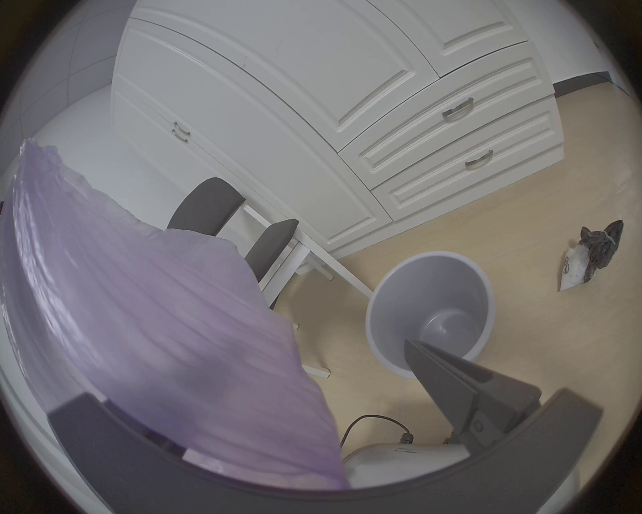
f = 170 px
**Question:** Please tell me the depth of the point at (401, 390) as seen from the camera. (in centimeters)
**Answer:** About 37.1 centimeters

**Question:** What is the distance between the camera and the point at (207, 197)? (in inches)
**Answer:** About 24.4 inches

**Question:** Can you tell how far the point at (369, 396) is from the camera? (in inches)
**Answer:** About 16.6 inches

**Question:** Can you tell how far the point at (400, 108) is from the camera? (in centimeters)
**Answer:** About 37.4 centimeters

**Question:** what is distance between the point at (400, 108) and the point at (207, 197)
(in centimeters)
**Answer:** About 76.4 centimeters

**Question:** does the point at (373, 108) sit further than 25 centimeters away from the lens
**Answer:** Yes

